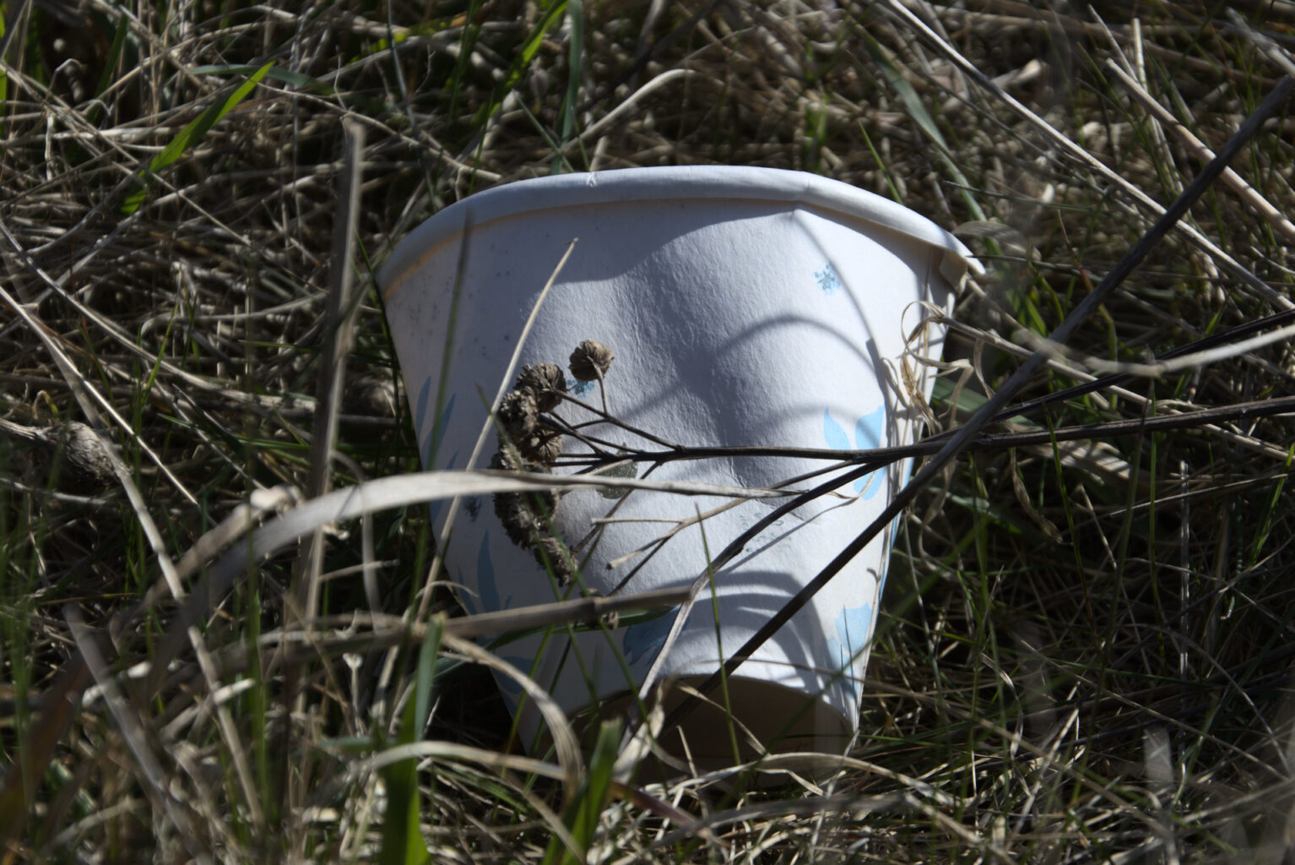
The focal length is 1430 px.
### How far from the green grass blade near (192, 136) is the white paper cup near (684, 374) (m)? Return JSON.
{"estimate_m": 0.112}

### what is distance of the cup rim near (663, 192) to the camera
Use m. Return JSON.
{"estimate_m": 0.188}

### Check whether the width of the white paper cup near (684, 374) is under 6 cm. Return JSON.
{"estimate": false}

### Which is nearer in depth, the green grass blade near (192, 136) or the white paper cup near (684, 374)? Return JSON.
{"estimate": "white paper cup"}

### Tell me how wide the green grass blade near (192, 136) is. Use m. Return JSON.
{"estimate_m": 0.003}

